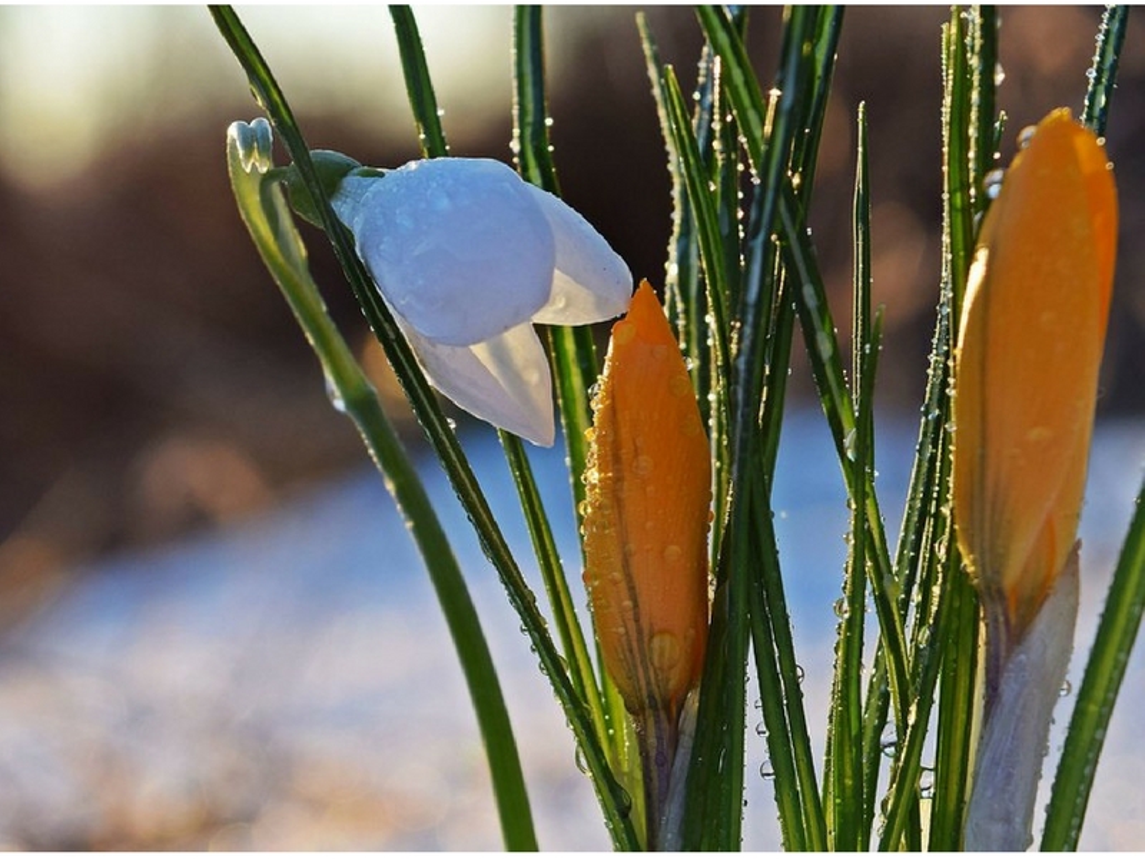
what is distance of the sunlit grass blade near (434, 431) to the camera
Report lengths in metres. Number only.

0.132

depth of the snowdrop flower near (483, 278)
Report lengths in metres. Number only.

0.128

